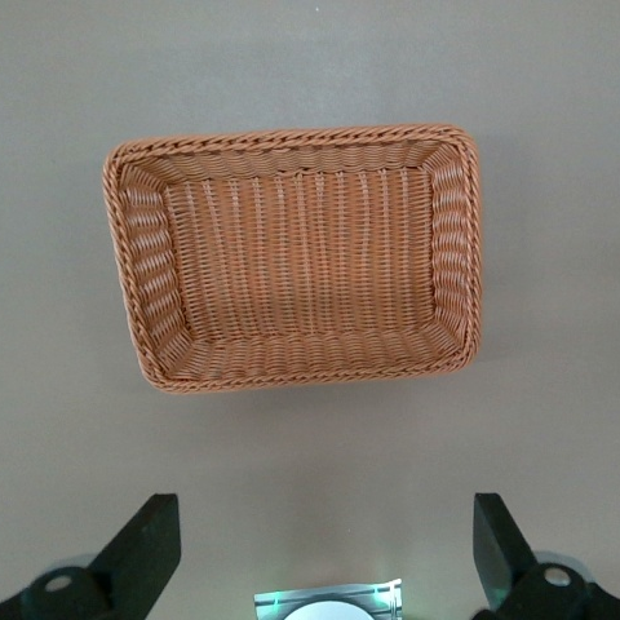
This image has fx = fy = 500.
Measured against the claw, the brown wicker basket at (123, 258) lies left.
